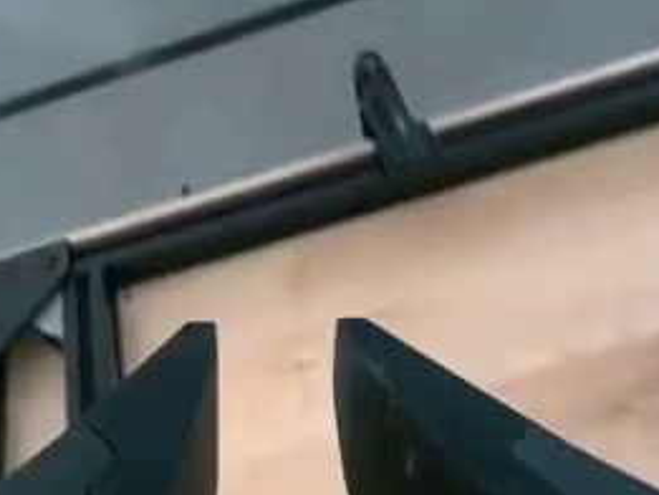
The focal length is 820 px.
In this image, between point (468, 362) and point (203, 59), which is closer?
point (468, 362)

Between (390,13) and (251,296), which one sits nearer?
(251,296)

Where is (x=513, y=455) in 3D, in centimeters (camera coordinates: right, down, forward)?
(1.5, 1.7, 7.2)

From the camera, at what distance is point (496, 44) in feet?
5.680

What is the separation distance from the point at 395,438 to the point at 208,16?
2.037m

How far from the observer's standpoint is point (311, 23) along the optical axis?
1903 mm

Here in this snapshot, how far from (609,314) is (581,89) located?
0.111 m

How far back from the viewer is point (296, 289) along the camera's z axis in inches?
13.96

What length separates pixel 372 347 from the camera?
0.319 feet

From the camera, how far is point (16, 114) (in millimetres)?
1912

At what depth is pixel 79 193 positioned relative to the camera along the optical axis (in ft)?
5.556

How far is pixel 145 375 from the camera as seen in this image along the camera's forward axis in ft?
0.280

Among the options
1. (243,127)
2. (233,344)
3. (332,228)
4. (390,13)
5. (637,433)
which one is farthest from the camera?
(390,13)

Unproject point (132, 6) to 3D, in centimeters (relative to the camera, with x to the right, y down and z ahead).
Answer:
(-52.6, -64.4, 211.2)

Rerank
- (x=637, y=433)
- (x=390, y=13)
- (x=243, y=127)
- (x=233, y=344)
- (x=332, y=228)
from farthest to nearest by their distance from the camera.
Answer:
(x=390, y=13), (x=243, y=127), (x=332, y=228), (x=233, y=344), (x=637, y=433)

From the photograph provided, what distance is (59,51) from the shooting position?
6.706 ft

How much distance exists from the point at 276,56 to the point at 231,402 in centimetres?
160.3

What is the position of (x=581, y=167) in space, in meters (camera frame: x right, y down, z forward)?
(0.107, -0.035, 0.371)

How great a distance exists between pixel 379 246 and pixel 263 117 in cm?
140.6

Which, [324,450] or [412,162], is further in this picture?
[412,162]

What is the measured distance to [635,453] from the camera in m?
0.291

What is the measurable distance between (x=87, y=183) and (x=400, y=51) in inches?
28.62

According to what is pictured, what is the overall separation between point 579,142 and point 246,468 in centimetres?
20.3
